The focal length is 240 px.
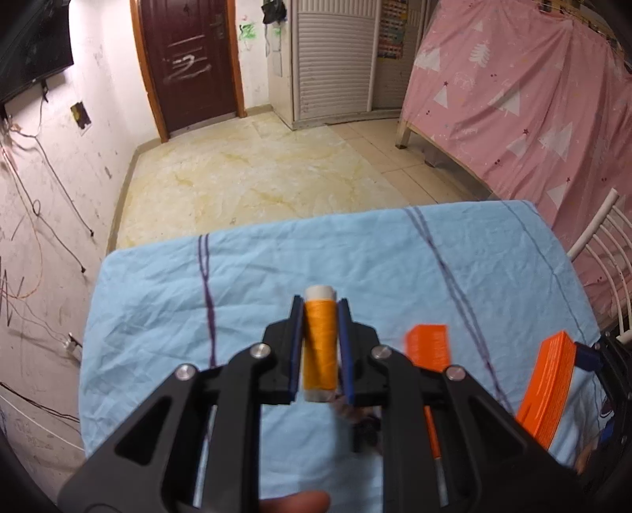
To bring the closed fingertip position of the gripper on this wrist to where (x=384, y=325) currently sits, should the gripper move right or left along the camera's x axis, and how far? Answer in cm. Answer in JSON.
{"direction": "right", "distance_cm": 4.8}

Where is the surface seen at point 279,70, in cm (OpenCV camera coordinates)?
(-32.9, -148.1, 159.3)

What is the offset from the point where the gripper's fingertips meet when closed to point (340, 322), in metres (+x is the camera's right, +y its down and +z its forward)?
(0.009, -0.004, -0.032)

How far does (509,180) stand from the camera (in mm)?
1016

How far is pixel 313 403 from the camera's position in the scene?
0.135m

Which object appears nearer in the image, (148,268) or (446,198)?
(148,268)

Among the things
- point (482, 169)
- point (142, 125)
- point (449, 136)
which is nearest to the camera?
point (482, 169)

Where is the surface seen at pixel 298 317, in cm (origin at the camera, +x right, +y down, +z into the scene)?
(-0.9, 2.8, 9.9)

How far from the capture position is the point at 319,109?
6.016ft

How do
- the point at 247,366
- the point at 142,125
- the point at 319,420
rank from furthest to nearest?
1. the point at 142,125
2. the point at 319,420
3. the point at 247,366

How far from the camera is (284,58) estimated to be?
56.50 inches

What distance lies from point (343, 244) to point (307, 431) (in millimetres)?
152

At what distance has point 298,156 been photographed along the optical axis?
1641 millimetres

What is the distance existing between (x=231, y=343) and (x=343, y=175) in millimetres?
1479

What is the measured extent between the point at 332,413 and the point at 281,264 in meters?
0.121

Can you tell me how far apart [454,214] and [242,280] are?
229 mm

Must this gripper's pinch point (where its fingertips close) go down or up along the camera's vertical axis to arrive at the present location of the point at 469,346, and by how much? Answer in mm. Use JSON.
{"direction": "down", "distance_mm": 43}

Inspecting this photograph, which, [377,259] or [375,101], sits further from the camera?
[375,101]

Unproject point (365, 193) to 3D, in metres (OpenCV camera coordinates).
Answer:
(0.275, -0.333, 1.411)

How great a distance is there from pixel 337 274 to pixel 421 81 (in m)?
1.732

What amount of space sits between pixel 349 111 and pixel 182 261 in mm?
2220

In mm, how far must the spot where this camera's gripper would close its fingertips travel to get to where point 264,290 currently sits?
67

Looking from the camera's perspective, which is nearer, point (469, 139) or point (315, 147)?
point (469, 139)

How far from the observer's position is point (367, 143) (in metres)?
1.784

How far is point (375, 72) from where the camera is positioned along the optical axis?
5.594ft

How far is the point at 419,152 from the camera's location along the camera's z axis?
1730 millimetres

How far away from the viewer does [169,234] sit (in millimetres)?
1190
